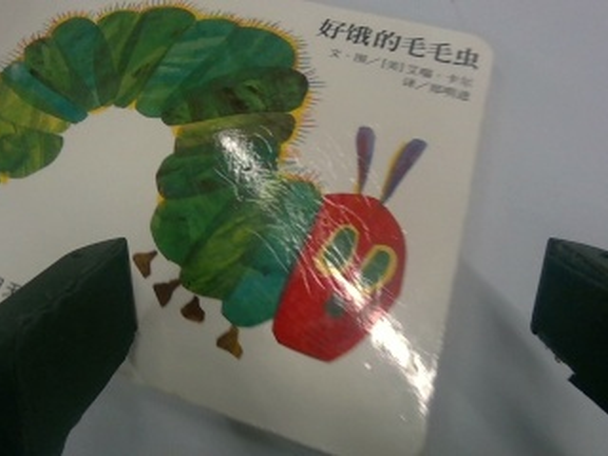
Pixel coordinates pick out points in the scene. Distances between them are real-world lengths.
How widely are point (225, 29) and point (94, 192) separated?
0.068 metres

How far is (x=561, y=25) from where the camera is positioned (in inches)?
5.77

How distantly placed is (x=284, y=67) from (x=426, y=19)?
0.062 meters

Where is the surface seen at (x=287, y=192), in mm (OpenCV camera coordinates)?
(-4, -9, 111)

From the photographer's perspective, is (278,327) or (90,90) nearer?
(278,327)

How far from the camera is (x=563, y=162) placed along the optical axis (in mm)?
124

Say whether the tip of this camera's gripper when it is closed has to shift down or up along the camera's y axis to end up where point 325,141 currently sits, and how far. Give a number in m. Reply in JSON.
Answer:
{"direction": "up", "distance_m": 0.031}

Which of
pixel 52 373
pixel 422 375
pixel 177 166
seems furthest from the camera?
pixel 177 166

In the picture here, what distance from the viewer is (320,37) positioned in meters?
0.133

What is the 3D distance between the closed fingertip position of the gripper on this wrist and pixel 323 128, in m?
0.036

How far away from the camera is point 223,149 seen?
11.7cm

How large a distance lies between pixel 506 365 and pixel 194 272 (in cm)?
8.0

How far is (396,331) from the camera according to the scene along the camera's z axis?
0.097 metres

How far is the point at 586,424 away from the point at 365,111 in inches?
3.79

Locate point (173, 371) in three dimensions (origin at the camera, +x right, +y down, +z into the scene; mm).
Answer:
(-31, 34, 97)

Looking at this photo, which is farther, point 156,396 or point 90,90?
point 90,90

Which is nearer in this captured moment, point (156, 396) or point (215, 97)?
point (156, 396)

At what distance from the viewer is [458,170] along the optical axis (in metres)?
0.114

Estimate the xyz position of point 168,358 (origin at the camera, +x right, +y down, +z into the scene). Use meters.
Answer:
(-0.033, 0.031, 0.098)

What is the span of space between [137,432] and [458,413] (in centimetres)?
7.7

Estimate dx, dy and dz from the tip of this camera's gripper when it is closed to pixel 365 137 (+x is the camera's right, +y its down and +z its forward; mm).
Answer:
(11, -32, 6)

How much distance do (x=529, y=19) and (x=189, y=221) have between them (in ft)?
0.454

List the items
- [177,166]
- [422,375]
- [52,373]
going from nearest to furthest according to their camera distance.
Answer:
[52,373]
[422,375]
[177,166]

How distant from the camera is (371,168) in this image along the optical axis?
4.50 inches

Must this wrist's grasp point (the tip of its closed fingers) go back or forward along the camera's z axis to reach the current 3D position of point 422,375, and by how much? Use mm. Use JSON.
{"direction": "back", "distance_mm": 20}

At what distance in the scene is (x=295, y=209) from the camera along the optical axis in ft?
0.360

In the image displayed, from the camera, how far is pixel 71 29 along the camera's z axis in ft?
0.449
